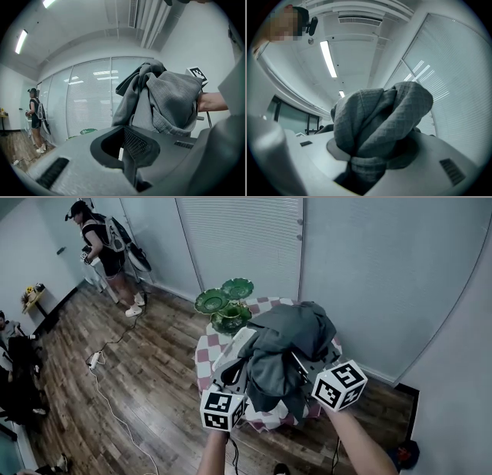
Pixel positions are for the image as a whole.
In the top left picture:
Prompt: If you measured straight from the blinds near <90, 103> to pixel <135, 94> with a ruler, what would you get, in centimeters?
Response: roughly 112.5 cm

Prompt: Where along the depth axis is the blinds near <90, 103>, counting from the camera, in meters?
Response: roughly 1.029 m

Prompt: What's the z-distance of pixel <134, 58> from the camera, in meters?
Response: roughly 1.212 m

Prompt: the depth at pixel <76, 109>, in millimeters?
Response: roughly 1009 mm

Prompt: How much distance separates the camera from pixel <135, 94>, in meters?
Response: roughly 0.124 m

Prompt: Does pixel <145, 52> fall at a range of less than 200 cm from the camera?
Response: yes

